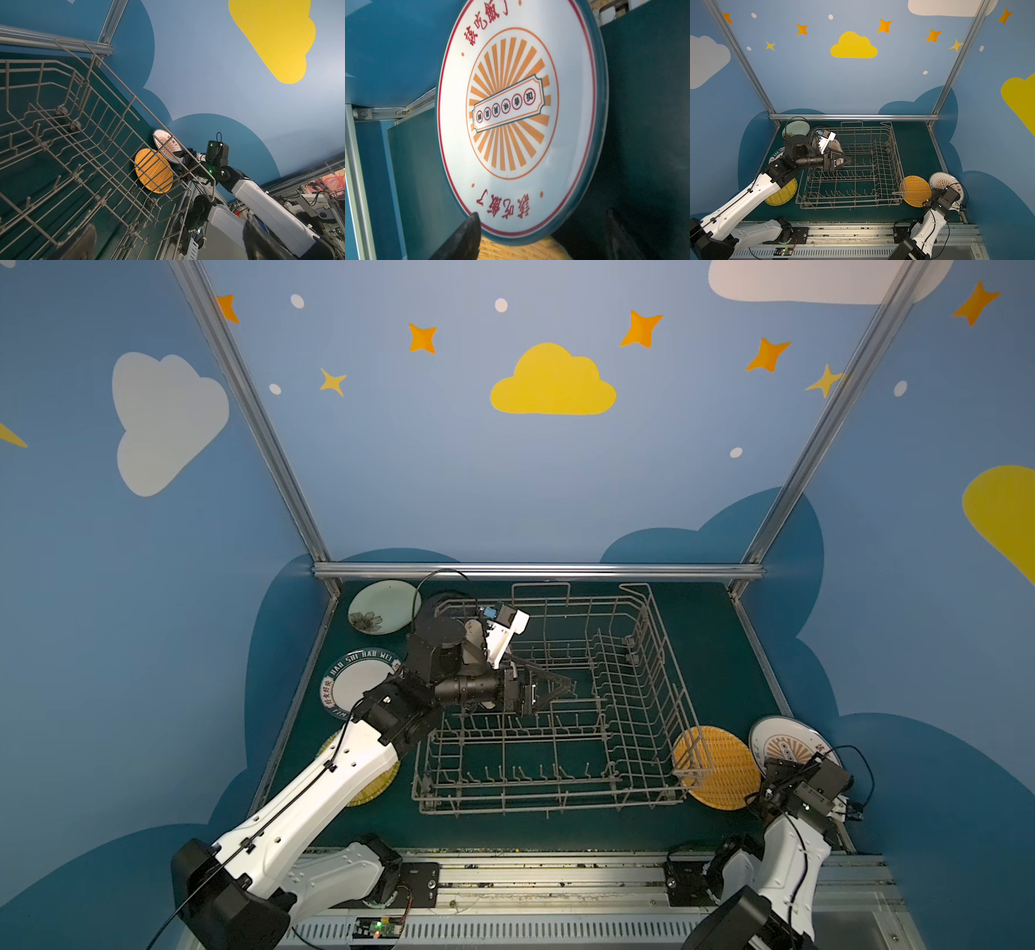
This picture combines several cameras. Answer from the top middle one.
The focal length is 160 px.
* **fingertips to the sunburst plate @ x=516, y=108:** 0.08 meters.
